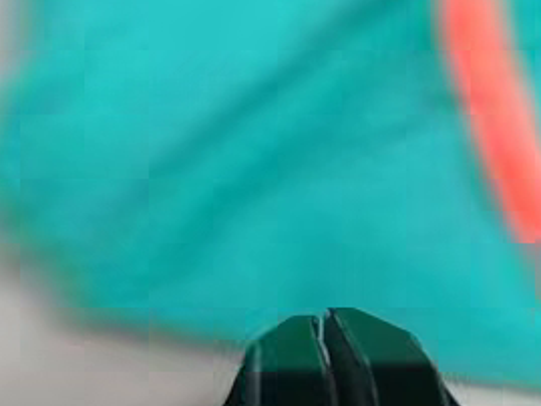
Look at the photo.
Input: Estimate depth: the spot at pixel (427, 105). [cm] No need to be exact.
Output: 15 centimeters
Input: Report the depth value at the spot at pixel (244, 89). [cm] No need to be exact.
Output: 15 centimeters
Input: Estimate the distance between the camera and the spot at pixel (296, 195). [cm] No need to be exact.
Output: 14 centimeters
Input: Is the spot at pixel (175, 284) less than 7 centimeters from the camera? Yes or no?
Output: No
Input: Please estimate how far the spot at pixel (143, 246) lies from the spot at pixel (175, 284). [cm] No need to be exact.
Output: 1 centimeter
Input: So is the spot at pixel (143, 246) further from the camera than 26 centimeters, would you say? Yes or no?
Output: No
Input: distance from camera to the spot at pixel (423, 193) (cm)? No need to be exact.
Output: 14 centimeters
